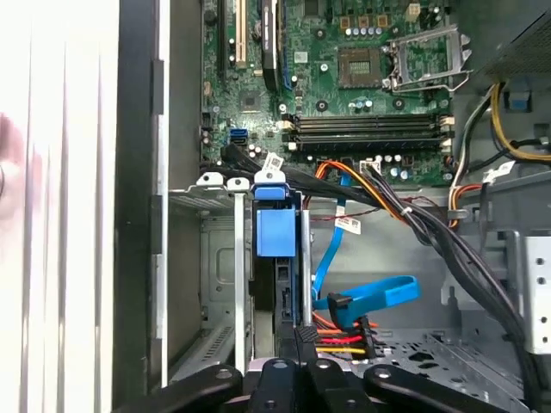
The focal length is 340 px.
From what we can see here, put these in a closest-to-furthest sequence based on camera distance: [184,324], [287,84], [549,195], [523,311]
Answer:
[523,311], [549,195], [184,324], [287,84]

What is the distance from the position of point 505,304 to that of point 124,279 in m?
0.227

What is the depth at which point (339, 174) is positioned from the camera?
313 millimetres

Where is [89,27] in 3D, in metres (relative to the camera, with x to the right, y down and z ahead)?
(-0.207, -0.206, 0.378)

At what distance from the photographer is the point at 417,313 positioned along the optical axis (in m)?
0.336

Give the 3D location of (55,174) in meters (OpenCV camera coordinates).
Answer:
(-0.237, -0.041, 0.366)

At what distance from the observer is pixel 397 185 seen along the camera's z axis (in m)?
0.329

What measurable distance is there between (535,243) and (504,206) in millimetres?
80

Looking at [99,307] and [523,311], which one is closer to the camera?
[523,311]

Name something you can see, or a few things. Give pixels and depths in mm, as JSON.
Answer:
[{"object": "disk", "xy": [276, 231], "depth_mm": 190}]

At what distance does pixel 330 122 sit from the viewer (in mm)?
329

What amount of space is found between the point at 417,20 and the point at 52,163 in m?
0.408

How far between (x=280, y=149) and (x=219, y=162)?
0.197ft

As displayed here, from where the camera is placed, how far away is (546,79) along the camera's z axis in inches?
12.32

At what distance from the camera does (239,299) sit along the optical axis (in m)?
0.192

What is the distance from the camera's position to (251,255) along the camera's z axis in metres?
0.200

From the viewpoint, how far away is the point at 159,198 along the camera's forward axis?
184 mm

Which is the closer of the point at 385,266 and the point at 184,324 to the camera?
the point at 184,324
